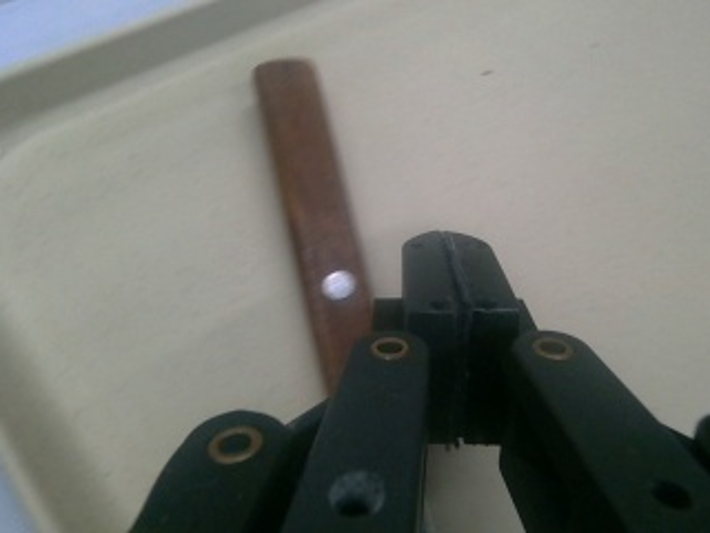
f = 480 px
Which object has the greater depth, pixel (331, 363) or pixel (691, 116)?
pixel (691, 116)
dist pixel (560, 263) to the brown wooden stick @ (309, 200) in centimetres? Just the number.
7
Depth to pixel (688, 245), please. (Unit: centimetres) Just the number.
14
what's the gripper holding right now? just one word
nothing
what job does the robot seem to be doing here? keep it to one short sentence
it looks like it's reaching around a wooden-handled item in a tray, maybe to pick it up or after putting it down.
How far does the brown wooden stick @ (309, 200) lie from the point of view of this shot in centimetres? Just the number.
12
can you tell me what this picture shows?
a closed black robot gripper is over a pale tray, next to a brown wooden handle-like piece with a shiny round rivet.
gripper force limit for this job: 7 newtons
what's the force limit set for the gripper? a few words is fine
7 newtons
